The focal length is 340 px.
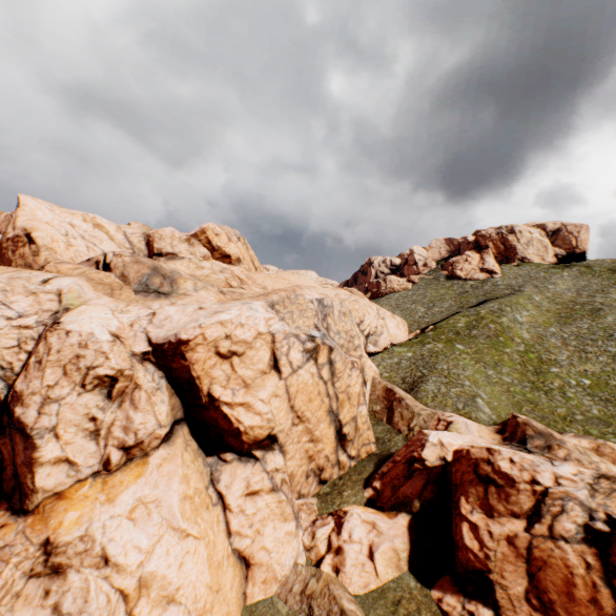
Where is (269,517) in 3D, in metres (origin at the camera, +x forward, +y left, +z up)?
(19.78, 2.30, -12.63)

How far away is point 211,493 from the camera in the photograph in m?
19.9

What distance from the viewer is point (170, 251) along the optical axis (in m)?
42.1

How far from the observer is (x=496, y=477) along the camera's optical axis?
19.1m

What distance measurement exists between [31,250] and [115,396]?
62.0 ft

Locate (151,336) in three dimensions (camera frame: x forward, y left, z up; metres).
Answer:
(22.59, 10.49, -2.00)

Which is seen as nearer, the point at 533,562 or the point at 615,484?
the point at 533,562

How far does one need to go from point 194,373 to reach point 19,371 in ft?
37.0

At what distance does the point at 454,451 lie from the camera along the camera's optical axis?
21527mm

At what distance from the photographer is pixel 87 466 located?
704 inches

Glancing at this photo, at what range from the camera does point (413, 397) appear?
1445 inches

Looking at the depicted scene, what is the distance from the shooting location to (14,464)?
18131 millimetres

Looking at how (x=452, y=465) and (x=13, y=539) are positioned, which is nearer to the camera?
(x=13, y=539)

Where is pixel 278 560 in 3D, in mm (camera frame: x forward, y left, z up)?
(18626, 1702, -14388)

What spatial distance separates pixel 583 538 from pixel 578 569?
132 centimetres

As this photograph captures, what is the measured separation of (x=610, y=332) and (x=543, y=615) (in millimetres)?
51387

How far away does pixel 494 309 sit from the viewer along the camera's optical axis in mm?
56734

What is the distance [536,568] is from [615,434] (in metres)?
23.9

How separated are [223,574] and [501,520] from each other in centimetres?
1491

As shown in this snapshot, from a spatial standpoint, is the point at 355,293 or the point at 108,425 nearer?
the point at 108,425

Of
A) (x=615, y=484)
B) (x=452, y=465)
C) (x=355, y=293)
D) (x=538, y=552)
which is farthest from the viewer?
(x=355, y=293)

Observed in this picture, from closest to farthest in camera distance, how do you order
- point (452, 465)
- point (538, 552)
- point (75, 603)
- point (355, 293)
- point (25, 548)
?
point (75, 603) < point (25, 548) < point (538, 552) < point (452, 465) < point (355, 293)

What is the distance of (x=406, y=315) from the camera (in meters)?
73.7
